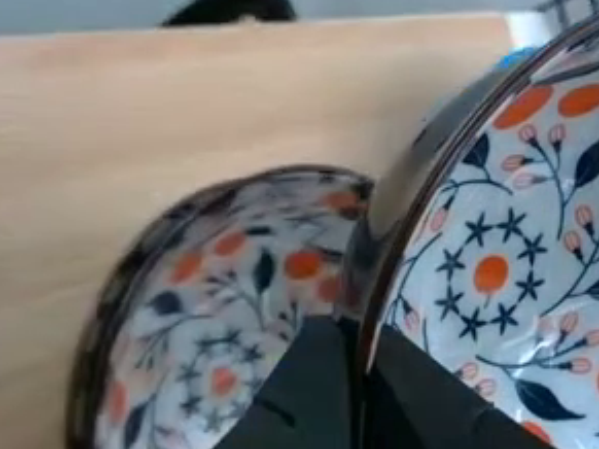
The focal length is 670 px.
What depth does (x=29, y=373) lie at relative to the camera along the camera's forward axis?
0.190 meters

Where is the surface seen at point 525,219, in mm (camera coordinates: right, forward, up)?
(53, 155, 1)

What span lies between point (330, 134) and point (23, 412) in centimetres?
16.2

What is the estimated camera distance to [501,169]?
147 mm

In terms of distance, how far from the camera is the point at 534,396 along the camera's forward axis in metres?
0.161

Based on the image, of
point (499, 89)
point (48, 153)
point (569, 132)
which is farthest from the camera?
point (48, 153)

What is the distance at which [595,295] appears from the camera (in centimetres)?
16.4

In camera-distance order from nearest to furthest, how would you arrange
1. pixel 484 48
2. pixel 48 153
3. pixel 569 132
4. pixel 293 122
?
pixel 569 132 → pixel 48 153 → pixel 293 122 → pixel 484 48

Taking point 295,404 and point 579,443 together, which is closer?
point 295,404

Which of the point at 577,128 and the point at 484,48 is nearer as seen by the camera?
the point at 577,128

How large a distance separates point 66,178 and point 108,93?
33mm

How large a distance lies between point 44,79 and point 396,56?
175mm

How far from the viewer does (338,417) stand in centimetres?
7.2

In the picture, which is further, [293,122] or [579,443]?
[293,122]

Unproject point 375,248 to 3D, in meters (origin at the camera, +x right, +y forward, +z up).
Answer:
(0.011, 0.096, -0.003)

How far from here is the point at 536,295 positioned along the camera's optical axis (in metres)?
0.161

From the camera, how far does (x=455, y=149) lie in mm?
94

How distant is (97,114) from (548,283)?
146 millimetres

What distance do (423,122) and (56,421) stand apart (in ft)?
0.716

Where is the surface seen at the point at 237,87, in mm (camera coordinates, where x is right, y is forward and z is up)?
(-24, 255, 52)

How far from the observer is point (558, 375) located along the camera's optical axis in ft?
0.534

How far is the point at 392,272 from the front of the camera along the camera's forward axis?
92mm

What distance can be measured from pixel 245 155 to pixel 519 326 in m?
0.129
